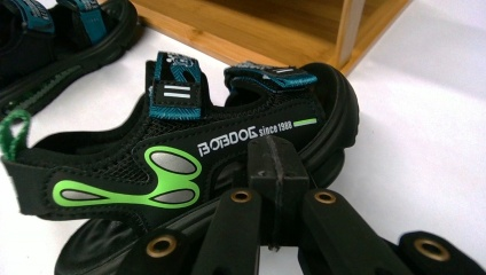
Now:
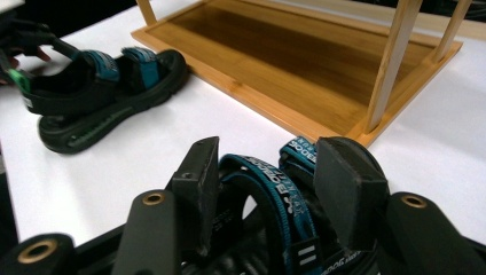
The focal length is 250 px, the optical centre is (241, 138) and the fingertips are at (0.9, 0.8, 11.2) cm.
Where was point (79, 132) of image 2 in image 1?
[18, 97]
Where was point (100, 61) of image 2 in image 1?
[25, 7]
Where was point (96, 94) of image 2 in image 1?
[29, 50]
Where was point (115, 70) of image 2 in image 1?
[46, 18]
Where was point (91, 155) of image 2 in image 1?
[36, 123]
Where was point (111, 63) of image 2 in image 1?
[40, 10]
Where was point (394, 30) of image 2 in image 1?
out of view
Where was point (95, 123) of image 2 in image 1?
[36, 86]
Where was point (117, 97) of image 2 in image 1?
[59, 55]
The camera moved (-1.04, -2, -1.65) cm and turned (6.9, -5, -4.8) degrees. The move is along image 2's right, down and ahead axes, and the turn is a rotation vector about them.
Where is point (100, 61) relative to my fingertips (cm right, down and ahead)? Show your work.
Match in image 1: (25, 7)
Lens distortion: small
With the camera's turn undone = (25, 7) rotated by (-6.9, 5, 4.8) degrees = (80, 36)
Shift in y = 36 - 61 = -25 px
Pixels from centre = 36 - 138 = -102 px
Depth = (focal length * move down - pixels from centre * move ahead) / shift = (250 * (-2) - (-102) * (-1.65)) / (-25) = (-500 - 168.3) / (-25) = -668.3 / (-25) = 26.7 cm
Right of the camera ≈ -15.3 cm
Down from the camera ≈ -8.3 cm
From the fingertips = (right, down, depth) - fingertips = (-15.3, -8.3, 26.7) - (0.9, 0.8, 11.2) = (-16.2, -9.1, 15.5) cm
If I closed now, would that point be between the fingertips? no
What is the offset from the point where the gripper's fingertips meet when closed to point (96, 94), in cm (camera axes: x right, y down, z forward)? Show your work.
Match in image 1: (29, 50)
Lens distortion: small
With the camera's turn undone = (29, 50) rotated by (-6.9, 5, 4.8) degrees = (77, 72)
Shift in y = 72 - 94 = -22 px
Pixels from centre = 72 - 138 = -66 px
Depth = (focal length * move down - pixels from centre * move ahead) / shift = (250 * (-2) - (-66) * (-1.65)) / (-22) = (-500 - 108.9) / (-22) = -608.9 / (-22) = 27.7 cm
Right of the camera ≈ -16.3 cm
Down from the camera ≈ -4.9 cm
From the fingertips = (right, down, depth) - fingertips = (-16.3, -4.9, 27.7) - (0.9, 0.8, 11.2) = (-17.2, -5.7, 16.5) cm
If I closed now, would that point be between the fingertips? no
